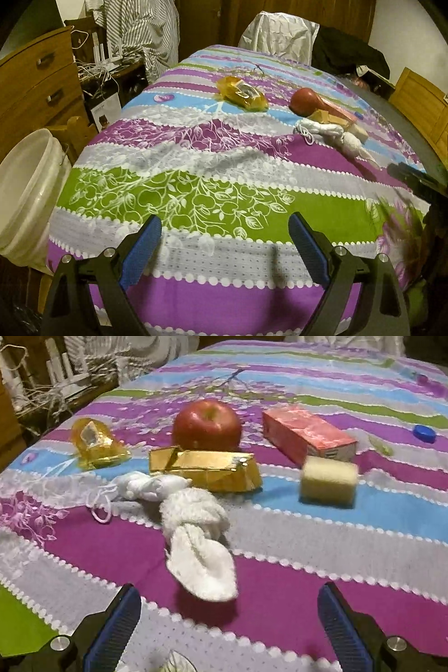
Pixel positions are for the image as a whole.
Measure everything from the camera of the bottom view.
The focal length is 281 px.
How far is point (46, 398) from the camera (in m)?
0.994
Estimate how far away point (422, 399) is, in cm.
44.4
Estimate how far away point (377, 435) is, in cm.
33.1
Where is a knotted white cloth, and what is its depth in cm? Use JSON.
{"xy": [192, 539], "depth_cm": 16.3}
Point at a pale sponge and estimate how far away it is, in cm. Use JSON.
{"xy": [329, 480], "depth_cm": 22.0}
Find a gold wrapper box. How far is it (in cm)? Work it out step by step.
Pixel: (204, 470)
Edge pixels: (149, 467), (260, 475)
Size in the image = √((260 - 149)² + (475 - 467)²) = 111 px
Real size ≈ 9.5 cm
Depth = focal length × real size / size in the image = 281 × 9.5 / 111 = 24.0 cm
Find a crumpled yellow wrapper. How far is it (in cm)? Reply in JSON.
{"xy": [95, 444], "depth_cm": 30.7}
